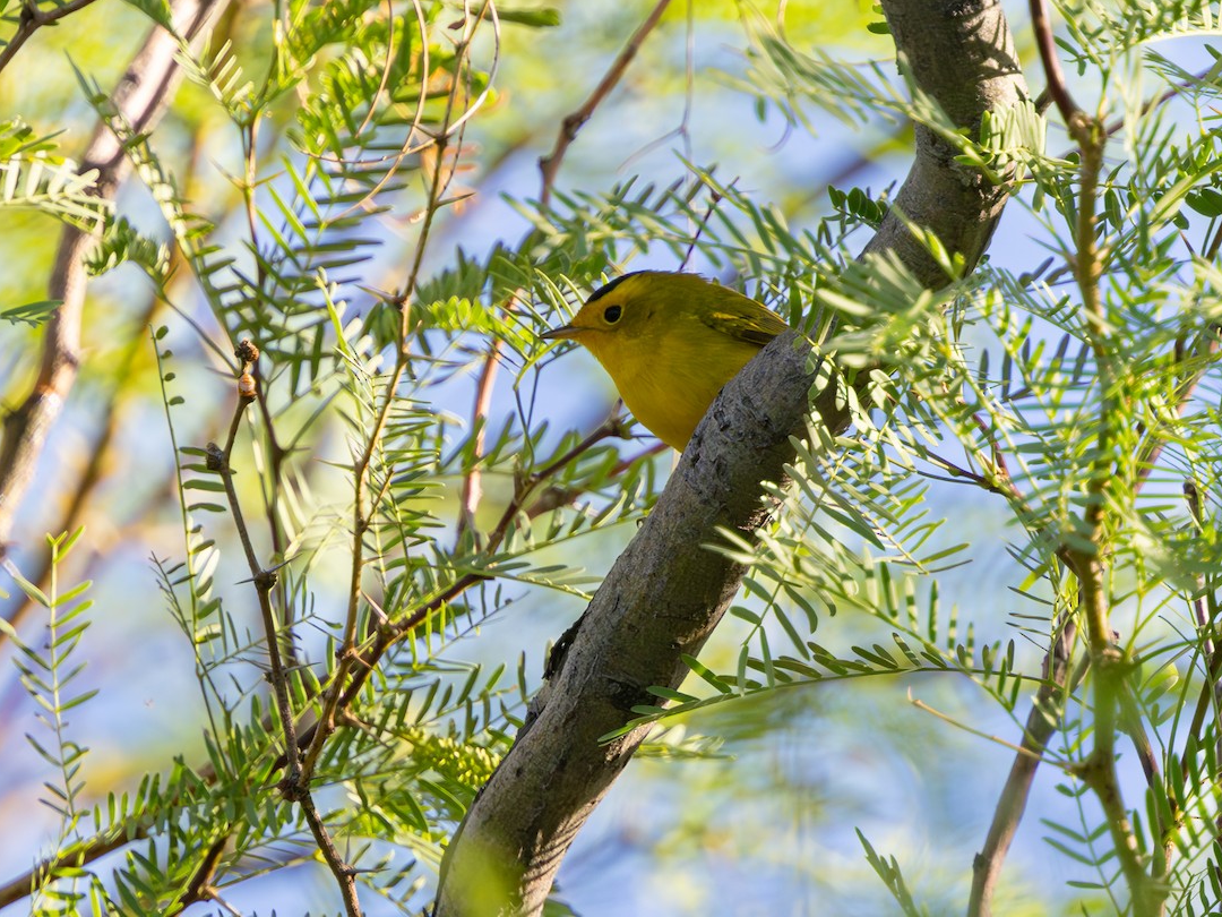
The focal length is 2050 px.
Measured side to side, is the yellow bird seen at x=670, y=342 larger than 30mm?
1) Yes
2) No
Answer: 1)
